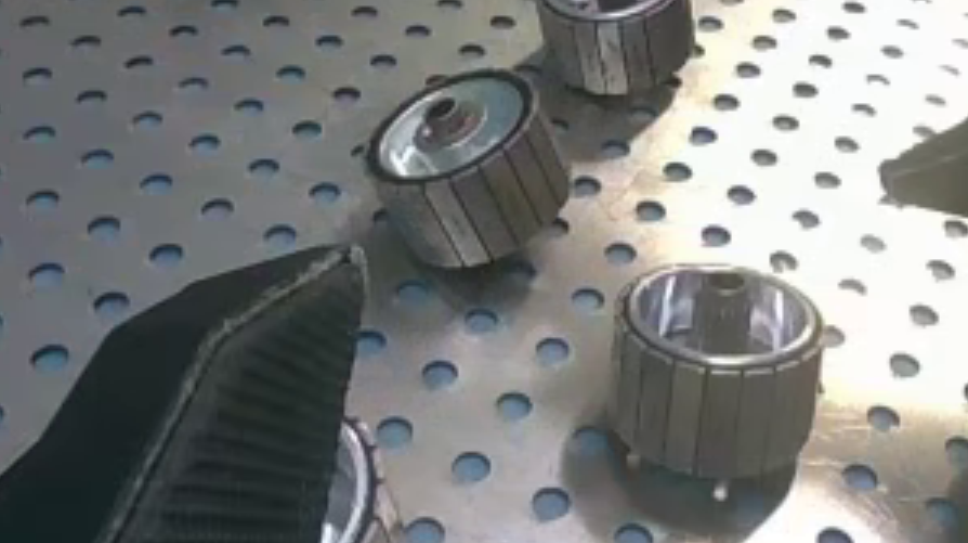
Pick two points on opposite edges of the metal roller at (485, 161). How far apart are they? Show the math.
True span ≈ 3.2 cm
Edge pixels: (390, 210), (547, 131)
Span in pixels = √((547 − 390)² + (210 − 131)²) = 176 px
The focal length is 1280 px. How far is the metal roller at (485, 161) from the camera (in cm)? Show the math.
Distance from the camera = focal length × true span ÷ span in pixels = 1280 × 3.2 ÷ 176 = 23.3 cm
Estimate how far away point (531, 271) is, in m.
0.251
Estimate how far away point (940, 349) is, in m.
0.246
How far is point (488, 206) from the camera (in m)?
0.232
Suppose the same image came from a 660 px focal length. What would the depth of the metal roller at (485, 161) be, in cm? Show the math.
Distance from the camera = focal length × true span ÷ span in pixels = 660 × 3.2 ÷ 176 = 12.0 cm
